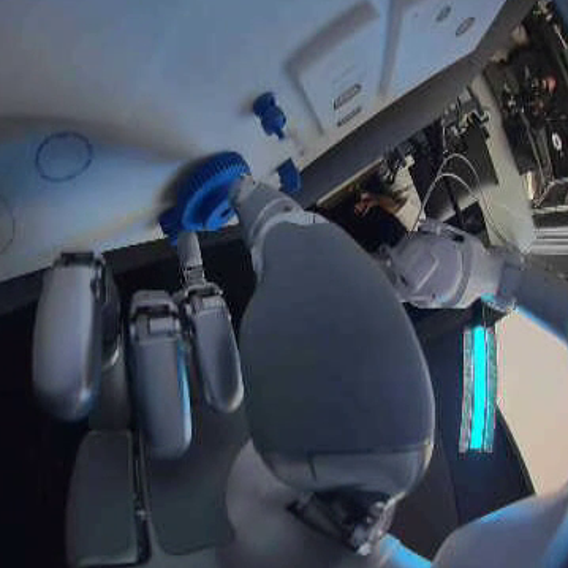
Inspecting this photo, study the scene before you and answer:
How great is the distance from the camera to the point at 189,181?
0.122 meters

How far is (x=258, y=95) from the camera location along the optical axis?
0.095 meters

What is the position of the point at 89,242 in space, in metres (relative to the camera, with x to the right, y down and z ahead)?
(-0.124, -0.020, 0.098)

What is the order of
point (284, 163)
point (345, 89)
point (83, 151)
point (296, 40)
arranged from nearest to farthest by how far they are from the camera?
point (83, 151)
point (296, 40)
point (345, 89)
point (284, 163)

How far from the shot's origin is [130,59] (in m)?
0.038

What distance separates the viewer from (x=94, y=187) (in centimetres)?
7.1

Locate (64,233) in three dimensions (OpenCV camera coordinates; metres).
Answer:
(-0.120, -0.021, 0.075)

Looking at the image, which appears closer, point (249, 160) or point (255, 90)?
point (255, 90)

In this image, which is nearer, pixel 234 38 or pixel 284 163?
pixel 234 38

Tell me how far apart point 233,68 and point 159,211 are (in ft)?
0.336

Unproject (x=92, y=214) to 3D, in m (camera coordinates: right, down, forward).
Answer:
(-0.105, -0.031, 0.084)

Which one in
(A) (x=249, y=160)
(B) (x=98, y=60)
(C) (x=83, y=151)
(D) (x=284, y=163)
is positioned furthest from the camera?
(D) (x=284, y=163)

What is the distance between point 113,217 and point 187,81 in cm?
8.5

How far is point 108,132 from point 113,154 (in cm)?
1.2

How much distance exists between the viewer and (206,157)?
11.7 centimetres

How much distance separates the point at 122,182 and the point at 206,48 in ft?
0.228

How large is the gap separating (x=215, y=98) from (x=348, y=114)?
128 mm

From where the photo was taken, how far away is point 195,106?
7.6cm

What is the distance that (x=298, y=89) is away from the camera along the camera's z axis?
107mm

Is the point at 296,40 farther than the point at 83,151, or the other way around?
the point at 296,40

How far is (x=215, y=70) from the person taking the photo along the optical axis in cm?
6.5

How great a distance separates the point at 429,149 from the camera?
2.200 feet
